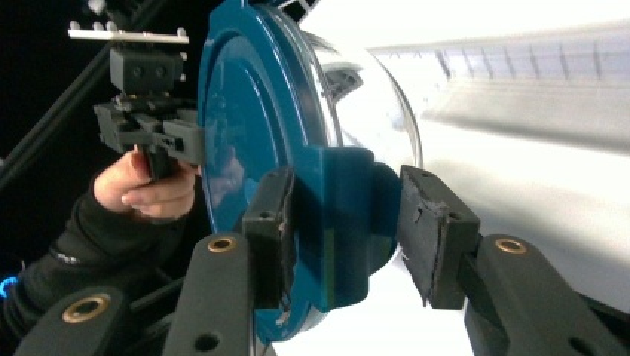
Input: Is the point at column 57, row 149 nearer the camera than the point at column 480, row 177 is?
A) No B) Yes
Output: A)
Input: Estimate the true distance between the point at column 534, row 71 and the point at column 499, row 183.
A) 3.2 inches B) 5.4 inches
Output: B)
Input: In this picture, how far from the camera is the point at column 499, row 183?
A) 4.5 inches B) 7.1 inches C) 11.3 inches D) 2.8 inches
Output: C)
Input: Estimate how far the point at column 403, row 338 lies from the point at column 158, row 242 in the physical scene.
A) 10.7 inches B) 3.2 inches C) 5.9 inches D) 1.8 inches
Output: A)
